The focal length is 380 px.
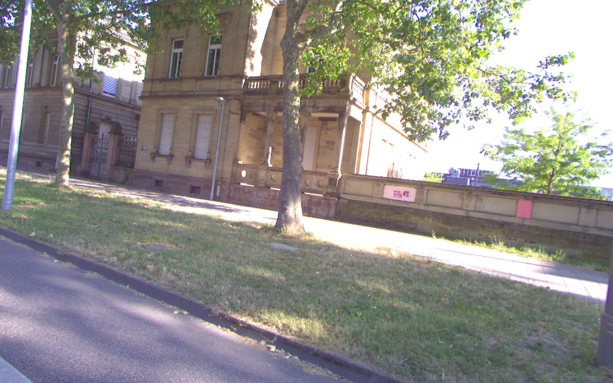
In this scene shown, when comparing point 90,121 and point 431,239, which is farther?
point 90,121

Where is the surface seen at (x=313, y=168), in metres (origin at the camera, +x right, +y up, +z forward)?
(0.29, 1.00, 17.11)

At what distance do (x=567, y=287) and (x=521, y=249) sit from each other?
4.63m

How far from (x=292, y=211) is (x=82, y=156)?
19.4m

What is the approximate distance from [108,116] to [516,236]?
2568 cm

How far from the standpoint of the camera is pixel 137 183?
65.6 ft

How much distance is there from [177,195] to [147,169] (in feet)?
10.9

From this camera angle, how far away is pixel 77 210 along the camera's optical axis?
9.03m

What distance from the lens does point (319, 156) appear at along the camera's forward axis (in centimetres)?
1701

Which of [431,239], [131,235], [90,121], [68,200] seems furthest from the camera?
[90,121]

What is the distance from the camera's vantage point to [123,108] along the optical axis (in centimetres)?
2701

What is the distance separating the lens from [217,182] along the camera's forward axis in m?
17.2

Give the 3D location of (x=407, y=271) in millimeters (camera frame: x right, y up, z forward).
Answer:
(1808, -1385, 6960)

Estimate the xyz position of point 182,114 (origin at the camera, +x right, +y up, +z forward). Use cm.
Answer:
(-624, 373, 1862)

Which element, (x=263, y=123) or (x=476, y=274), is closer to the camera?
(x=476, y=274)

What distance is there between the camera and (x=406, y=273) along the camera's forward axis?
690 centimetres

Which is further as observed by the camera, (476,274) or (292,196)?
(292,196)

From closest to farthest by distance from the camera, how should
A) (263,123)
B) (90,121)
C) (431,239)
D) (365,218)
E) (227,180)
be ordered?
1. (431,239)
2. (365,218)
3. (227,180)
4. (263,123)
5. (90,121)

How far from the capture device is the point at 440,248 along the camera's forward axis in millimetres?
10229

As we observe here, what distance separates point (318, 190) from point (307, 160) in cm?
293

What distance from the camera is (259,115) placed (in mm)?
18067

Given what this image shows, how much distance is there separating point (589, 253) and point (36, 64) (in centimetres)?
3278

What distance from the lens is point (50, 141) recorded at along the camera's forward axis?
2444 centimetres
